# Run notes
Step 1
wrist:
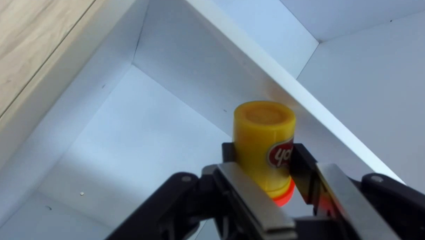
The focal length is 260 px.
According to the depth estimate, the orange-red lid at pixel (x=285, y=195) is 15.8 cm from the camera.
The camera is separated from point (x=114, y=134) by 37.3 cm.
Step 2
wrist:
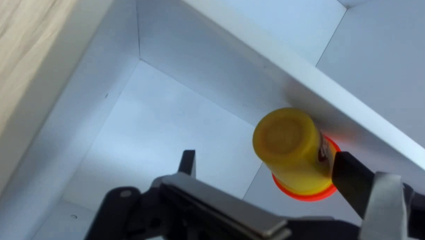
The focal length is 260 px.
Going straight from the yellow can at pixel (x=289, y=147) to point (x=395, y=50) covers 23.4 cm.
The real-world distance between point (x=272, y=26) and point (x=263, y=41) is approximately 31.8 cm.
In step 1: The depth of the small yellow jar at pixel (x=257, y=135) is 13.8 cm.
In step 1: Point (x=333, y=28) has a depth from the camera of 43.4 cm.
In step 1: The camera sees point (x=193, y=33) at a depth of 15.5 cm.
